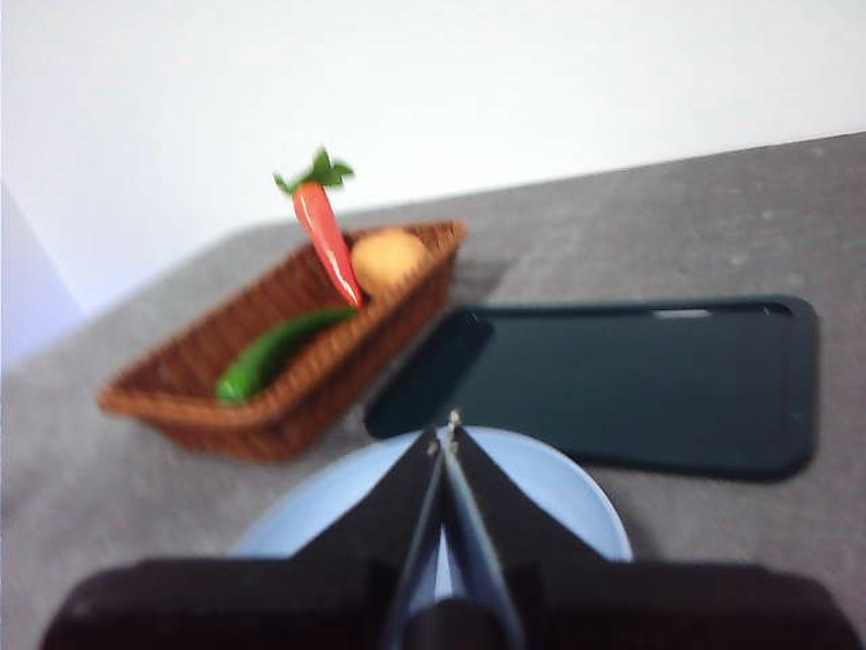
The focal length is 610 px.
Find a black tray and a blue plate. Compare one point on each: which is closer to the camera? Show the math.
Black tray: pixel (693, 386), depth ≈ 34.6 cm
Blue plate: pixel (545, 474), depth ≈ 30.5 cm
Compare the depths: 30.5 < 34.6
Closer to the camera: blue plate
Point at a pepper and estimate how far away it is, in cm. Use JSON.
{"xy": [265, 355], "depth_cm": 47.3}
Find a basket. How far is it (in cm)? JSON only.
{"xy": [167, 389], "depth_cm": 48.1}
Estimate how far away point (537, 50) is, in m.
0.69
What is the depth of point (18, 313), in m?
1.19
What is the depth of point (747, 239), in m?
0.49
